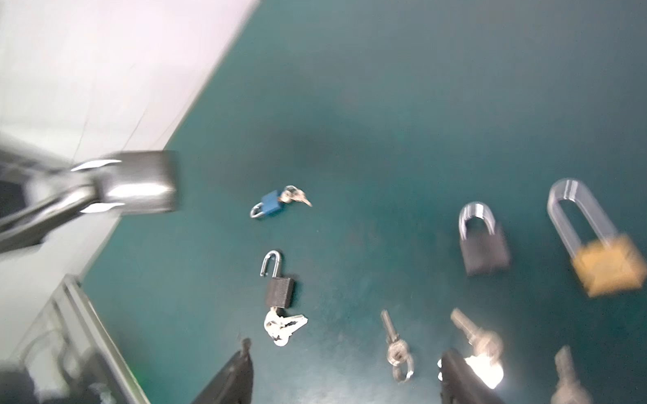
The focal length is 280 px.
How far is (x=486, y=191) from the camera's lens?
230mm

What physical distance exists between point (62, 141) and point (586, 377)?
0.750 m

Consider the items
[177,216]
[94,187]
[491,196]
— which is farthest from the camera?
[177,216]

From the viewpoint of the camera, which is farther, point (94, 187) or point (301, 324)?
point (301, 324)

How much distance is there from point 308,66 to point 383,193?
0.274m

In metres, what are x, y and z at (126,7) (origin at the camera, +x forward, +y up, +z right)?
(0.555, 0.339, -0.364)

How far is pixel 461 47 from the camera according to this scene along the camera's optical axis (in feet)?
1.012

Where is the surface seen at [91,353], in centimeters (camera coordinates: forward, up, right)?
(43.6, -21.0, -34.1)

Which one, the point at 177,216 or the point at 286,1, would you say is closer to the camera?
the point at 177,216

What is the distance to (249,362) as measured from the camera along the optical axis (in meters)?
0.098

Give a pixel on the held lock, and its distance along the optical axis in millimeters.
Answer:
[133, 181], 153 millimeters

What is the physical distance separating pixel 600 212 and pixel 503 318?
0.325 feet

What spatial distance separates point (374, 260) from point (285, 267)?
0.106 metres

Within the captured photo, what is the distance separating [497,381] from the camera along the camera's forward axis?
17.5cm

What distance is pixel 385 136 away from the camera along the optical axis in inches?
12.38

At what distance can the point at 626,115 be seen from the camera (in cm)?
19.6

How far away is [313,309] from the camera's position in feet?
0.896

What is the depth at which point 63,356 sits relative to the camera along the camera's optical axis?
47.8 centimetres
